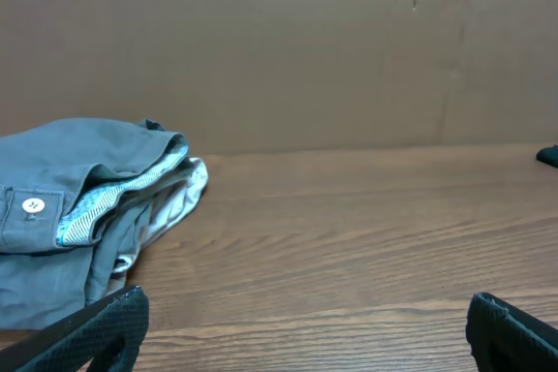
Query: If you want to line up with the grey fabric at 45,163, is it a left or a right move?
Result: left
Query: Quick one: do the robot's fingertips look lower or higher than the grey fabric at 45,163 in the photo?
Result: lower
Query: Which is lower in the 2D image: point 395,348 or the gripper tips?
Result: point 395,348
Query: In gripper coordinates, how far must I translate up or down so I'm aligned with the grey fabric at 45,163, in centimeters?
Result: down by 6.0 cm
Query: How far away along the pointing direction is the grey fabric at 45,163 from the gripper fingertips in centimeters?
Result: about 25.3 cm
